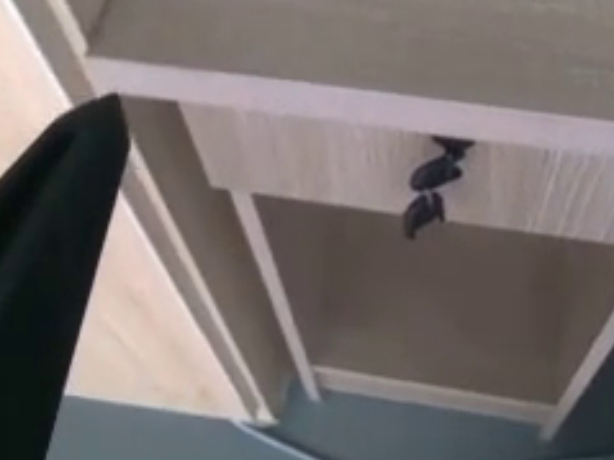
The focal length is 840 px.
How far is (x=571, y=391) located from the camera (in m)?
0.784

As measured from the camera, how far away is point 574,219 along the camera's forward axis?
1.502 feet

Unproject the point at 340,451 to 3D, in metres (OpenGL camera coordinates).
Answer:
(0.041, -0.248, -0.977)

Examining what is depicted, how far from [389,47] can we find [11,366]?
306mm

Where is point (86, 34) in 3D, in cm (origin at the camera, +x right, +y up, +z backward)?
(-10.1, 9.0, -38.6)

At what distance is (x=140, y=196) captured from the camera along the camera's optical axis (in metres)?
0.502

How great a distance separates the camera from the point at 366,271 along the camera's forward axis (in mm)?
936

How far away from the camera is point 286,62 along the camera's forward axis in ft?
1.237

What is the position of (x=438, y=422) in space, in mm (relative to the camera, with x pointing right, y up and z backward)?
(152, -219, -977)

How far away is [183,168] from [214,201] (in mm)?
68

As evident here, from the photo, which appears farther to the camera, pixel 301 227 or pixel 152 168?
pixel 301 227

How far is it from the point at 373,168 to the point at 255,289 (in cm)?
32.9

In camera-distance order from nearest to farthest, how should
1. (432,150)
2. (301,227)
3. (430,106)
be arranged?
(430,106), (432,150), (301,227)

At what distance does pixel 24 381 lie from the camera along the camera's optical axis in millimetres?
99

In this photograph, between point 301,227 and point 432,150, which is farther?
point 301,227

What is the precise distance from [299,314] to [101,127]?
667mm

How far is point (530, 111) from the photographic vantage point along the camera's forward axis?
0.356 meters

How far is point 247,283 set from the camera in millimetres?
734

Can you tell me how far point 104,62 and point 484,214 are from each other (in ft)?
0.727

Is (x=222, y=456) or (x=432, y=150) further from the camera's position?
(x=222, y=456)

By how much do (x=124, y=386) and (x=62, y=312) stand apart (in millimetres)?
797

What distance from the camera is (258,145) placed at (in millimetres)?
453

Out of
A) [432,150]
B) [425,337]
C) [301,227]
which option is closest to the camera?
[432,150]
